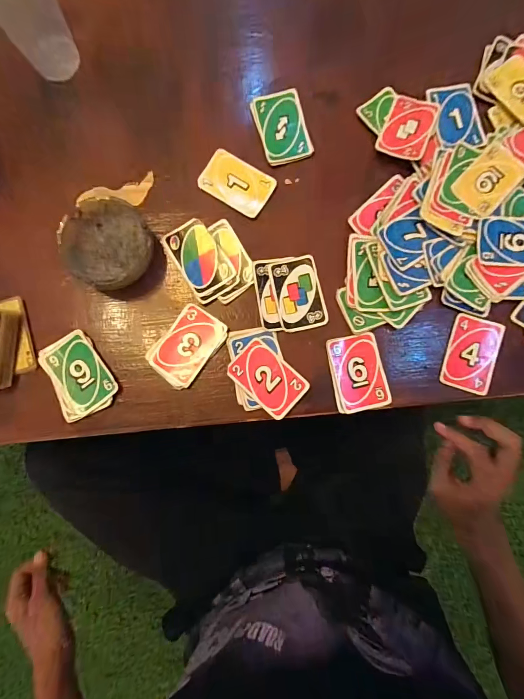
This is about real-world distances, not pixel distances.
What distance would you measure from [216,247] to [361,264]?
6.67 inches

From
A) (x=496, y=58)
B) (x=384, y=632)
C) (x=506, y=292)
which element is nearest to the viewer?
(x=384, y=632)

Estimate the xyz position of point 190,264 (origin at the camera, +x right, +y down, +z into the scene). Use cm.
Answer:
(-8.3, -9.8, 38.6)

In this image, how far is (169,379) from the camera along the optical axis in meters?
0.367

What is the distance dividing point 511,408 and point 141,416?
69.7 cm

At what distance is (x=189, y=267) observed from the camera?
0.385 metres

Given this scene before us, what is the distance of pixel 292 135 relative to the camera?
40.6 cm

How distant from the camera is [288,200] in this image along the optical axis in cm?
40.1

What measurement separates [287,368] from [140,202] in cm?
26.0

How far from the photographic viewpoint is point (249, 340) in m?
0.376

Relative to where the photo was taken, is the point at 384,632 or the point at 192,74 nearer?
the point at 384,632

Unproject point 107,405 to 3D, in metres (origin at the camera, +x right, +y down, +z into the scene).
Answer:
(-0.173, 0.064, 0.361)

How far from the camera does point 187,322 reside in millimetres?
376

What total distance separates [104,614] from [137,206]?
0.743m

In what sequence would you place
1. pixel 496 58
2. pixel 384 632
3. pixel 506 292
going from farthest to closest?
pixel 496 58
pixel 506 292
pixel 384 632

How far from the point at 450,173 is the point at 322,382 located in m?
0.282

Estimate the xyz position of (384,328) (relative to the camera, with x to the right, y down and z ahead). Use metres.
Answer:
(0.139, -0.023, 0.377)

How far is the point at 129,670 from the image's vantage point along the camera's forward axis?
1.951ft

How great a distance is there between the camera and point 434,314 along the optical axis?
0.380 m

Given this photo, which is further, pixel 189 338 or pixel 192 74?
pixel 192 74

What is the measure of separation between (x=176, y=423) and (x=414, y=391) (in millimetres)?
270

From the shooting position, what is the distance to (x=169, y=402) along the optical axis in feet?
1.202
